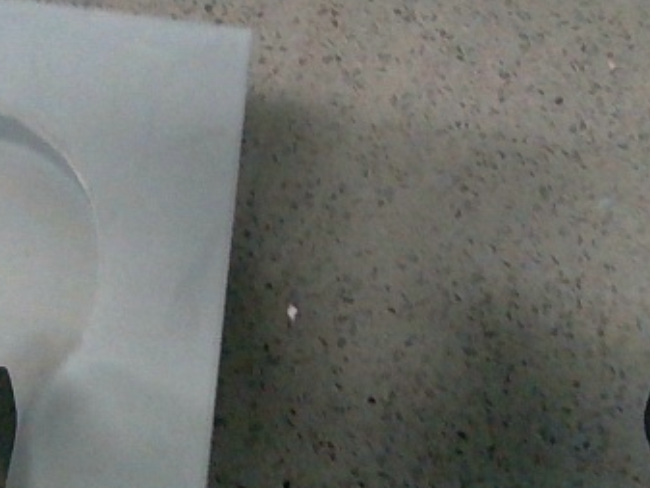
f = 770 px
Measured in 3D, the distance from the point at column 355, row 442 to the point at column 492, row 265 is 5.9cm.
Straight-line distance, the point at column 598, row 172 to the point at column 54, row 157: 15.7cm.
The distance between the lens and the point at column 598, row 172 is 22.0cm.
